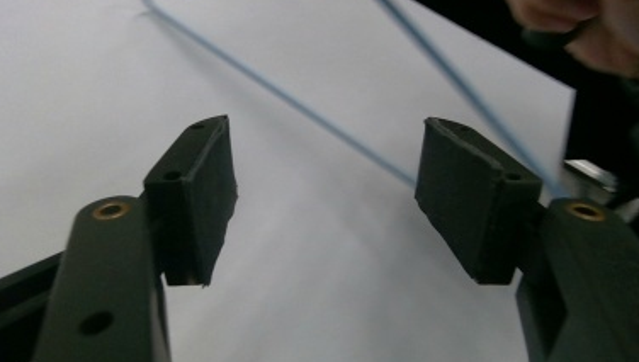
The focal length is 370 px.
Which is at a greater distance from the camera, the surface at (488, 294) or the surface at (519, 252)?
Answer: the surface at (488, 294)
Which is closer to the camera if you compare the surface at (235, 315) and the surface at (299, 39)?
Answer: the surface at (235, 315)
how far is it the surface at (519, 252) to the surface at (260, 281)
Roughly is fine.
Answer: approx. 14 centimeters
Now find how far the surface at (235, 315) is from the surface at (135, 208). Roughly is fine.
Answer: approx. 13 centimeters
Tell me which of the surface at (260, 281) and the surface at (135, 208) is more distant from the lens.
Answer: the surface at (260, 281)
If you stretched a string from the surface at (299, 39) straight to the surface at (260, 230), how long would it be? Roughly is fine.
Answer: approx. 21 centimeters
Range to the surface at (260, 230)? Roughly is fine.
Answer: approx. 21 centimeters
